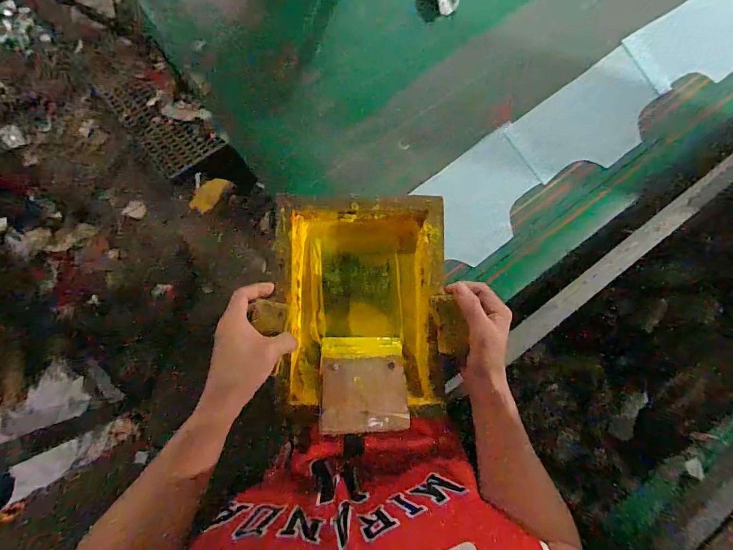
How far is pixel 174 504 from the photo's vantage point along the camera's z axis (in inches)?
15.24

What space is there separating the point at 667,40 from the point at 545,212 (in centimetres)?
39.8

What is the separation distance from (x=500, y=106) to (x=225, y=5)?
1.452ft

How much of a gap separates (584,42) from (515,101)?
18.2 cm

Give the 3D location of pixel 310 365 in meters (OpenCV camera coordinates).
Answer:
(-0.071, 0.116, 0.496)

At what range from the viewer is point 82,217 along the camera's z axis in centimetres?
130.0

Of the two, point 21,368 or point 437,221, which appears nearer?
point 437,221

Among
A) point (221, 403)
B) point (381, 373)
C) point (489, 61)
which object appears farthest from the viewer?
point (489, 61)

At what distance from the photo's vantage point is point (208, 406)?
40.8cm

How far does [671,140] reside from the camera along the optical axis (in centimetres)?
65.3

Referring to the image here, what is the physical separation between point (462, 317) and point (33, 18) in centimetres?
187.0

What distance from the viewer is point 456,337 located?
1.518ft

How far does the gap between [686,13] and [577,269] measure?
524 mm

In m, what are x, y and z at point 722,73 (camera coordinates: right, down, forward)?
(0.623, -0.354, 0.680)

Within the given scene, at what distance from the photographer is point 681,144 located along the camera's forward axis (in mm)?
654

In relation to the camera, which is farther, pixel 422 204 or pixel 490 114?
pixel 490 114

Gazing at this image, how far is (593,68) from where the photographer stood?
2.180 ft

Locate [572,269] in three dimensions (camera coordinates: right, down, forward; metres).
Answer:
(0.332, -0.008, 0.625)

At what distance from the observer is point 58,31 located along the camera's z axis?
140.4cm

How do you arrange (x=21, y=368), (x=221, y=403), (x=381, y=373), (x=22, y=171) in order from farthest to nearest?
(x=22, y=171) → (x=21, y=368) → (x=381, y=373) → (x=221, y=403)

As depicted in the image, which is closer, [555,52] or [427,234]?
[427,234]

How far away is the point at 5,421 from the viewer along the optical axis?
103.9 cm

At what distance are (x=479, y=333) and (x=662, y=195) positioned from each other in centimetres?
45.4
